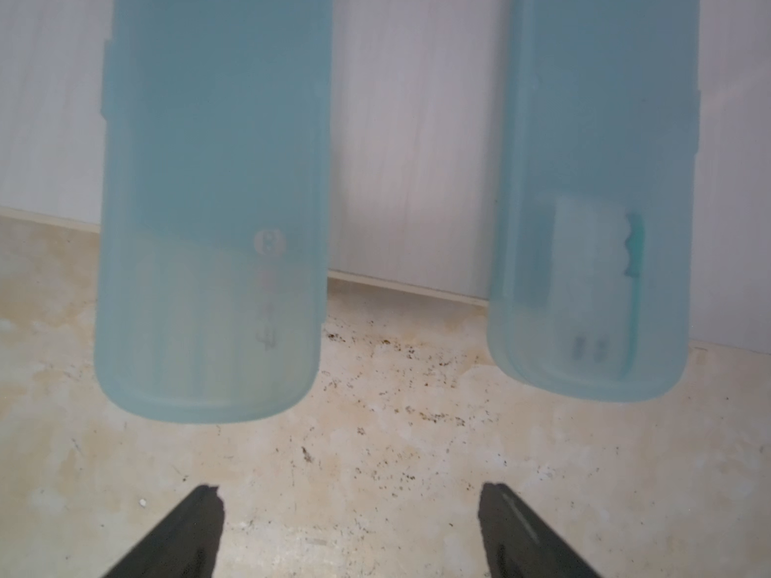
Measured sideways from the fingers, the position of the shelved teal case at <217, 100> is 50 millimeters left.
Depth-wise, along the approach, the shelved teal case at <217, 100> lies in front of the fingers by 73 millimeters.
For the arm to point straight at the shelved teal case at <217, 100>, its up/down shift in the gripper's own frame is 94 millimeters up.
